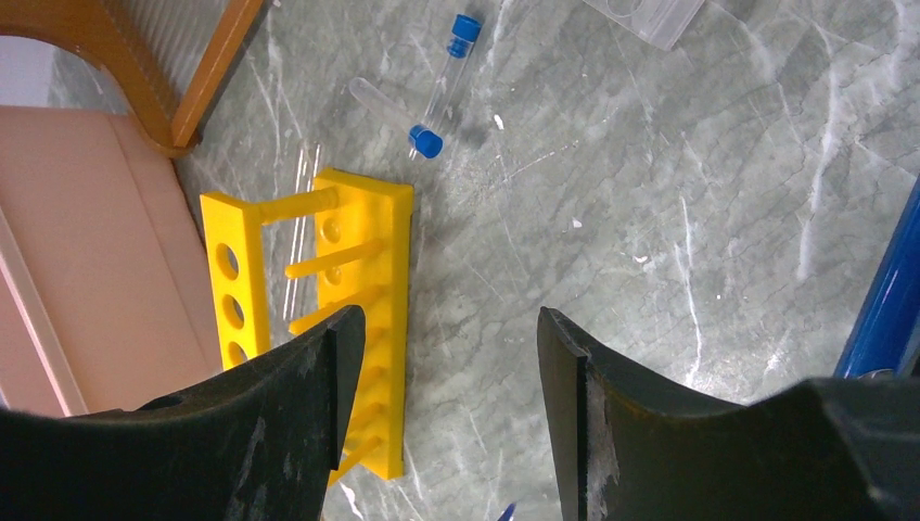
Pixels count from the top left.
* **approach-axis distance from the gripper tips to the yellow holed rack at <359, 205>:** 13.7 cm
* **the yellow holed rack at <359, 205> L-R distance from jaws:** 6.4 cm to the left
